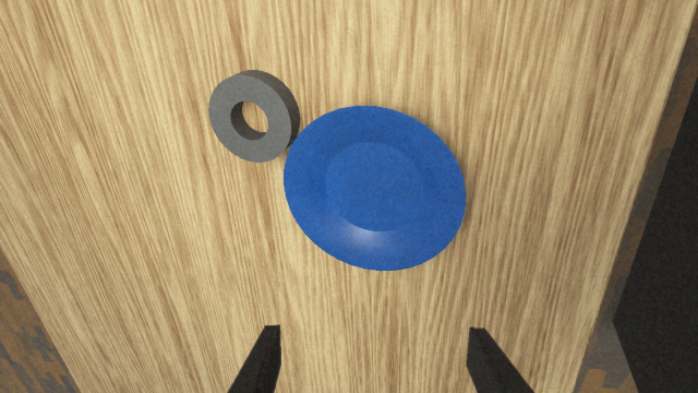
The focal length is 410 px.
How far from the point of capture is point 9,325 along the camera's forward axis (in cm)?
214.2

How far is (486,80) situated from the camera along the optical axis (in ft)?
0.92

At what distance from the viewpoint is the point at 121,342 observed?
1.863ft

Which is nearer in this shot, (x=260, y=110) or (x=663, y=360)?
(x=260, y=110)

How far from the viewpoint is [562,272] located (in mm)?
335

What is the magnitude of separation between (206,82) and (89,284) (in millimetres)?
345

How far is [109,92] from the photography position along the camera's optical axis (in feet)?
1.22

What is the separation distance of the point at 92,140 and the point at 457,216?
352mm

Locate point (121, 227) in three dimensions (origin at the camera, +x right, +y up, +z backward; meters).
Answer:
(-0.249, -0.034, -0.454)

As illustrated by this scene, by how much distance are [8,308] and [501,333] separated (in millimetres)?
2520

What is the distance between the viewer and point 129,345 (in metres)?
0.57

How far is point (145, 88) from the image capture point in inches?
14.14

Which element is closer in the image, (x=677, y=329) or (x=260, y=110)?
(x=260, y=110)

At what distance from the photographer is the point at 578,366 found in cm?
37.6

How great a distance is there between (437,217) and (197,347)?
370 mm

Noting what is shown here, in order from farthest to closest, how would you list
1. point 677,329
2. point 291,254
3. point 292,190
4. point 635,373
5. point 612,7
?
point 635,373
point 677,329
point 291,254
point 292,190
point 612,7

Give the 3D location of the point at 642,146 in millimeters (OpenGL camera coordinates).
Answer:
(195, 33, -274)

